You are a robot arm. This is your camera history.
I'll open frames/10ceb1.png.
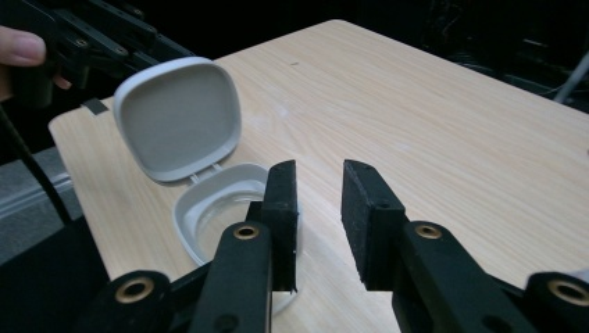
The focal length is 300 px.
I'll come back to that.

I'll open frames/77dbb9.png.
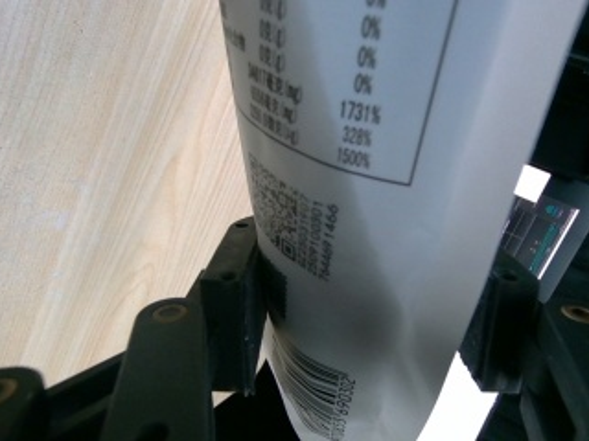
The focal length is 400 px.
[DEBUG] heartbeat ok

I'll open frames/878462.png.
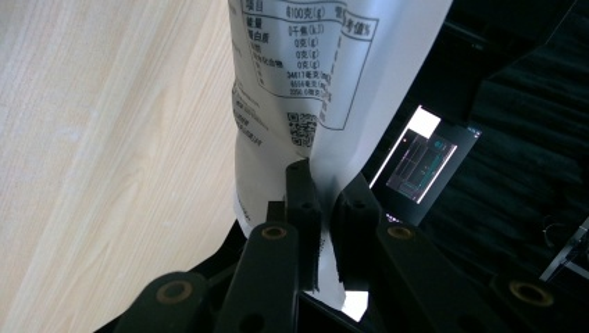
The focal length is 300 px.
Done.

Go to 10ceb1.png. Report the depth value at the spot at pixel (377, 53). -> Maybe 56.4 centimetres.
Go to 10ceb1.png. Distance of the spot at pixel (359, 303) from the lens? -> Roughly 24.8 centimetres from the viewpoint.
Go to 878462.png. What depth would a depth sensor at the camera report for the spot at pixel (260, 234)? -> 7.0 centimetres.
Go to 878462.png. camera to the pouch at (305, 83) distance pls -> 9.9 centimetres, roughly.
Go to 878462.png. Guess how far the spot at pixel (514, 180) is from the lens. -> 178.2 centimetres or so.
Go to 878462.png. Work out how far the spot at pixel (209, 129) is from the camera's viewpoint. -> That's 33.5 centimetres.
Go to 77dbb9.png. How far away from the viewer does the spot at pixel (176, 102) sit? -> Looks like 22.0 centimetres.
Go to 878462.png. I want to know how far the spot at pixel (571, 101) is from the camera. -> It's roughly 168.2 centimetres from the lens.
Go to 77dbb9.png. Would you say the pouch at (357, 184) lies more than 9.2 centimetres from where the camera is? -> No.
